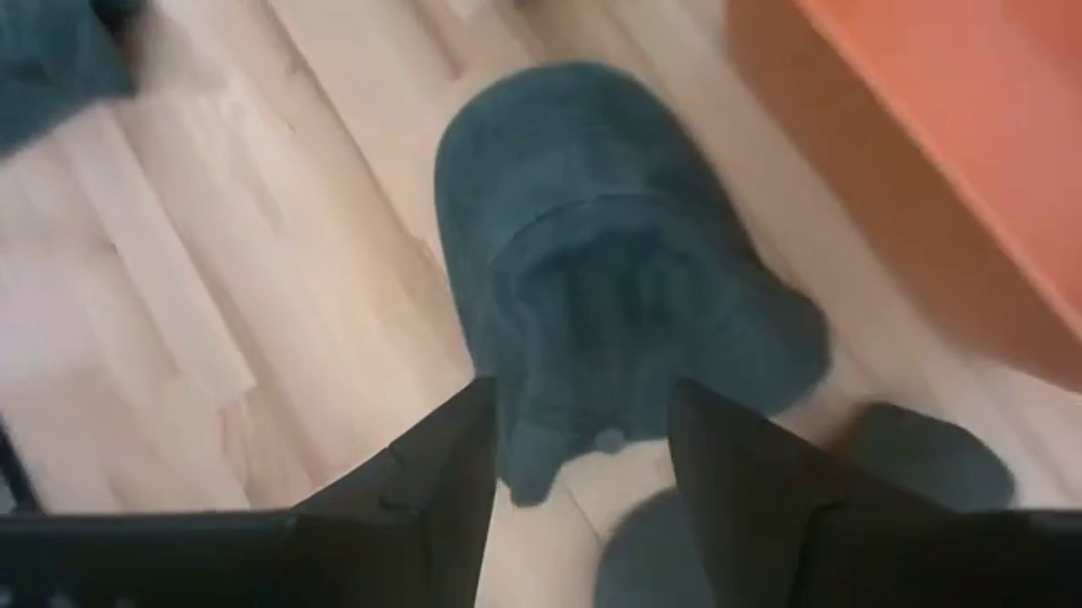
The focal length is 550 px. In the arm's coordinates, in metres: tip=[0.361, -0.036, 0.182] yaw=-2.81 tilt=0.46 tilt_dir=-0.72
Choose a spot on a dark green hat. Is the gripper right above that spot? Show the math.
Dark green hat: at (621, 296)
Going straight down, the gripper lands at: (642, 356)
Offset right in the image: about -0.009 m
Offset up in the image: about 0.029 m
Image right, in the arm's axes = (cos(yaw), sin(yaw)) = (cos(-2.81), sin(-2.81)) = (-0.946, -0.326)
Image up, in the arm's axes = (-sin(yaw), cos(yaw)) = (0.326, -0.946)
Move = offset right * image right + offset up * image up = -0.009 * (-0.946, -0.326) + 0.029 * (0.326, -0.946) = (0.018, -0.025) m
Goal = tip + move = (0.361, -0.036) + (0.018, -0.025) = (0.379, -0.061) m
Length of the move = sqrt(0.018^2 + (-0.025)^2) = 0.031 m
Lined up (within 0.02 m)? 0.031 >= 0.02, so no
